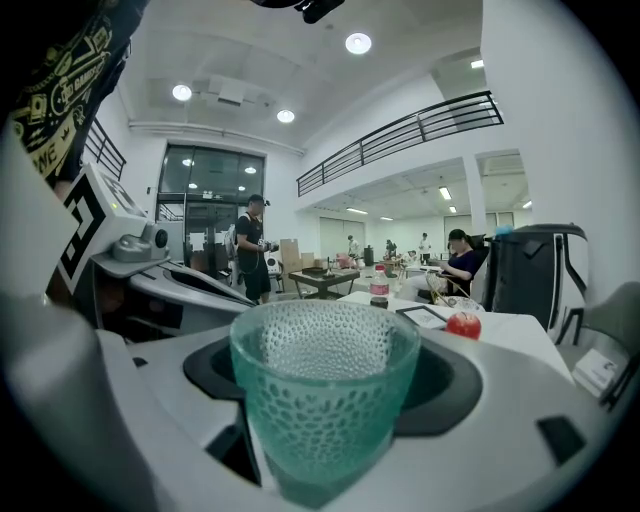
The camera depth at the spot at pixel [294, 292] is 3.04 m.
The range from the camera to the spot at pixel [210, 135] is 3.40 m.
Along the camera's viewing axis, the spot at pixel [233, 156] is 4.27 m out.
The z-distance from the camera to the spot at pixel [433, 222] is 5.15 m.
In this image, the depth of the spot at pixel [337, 193] is roughly 3.92 m.
Seen from the camera, the spot at pixel [441, 176] lies at a depth of 2.63 m.
In this image, the depth of the spot at pixel [220, 267] is roughly 4.20 m.
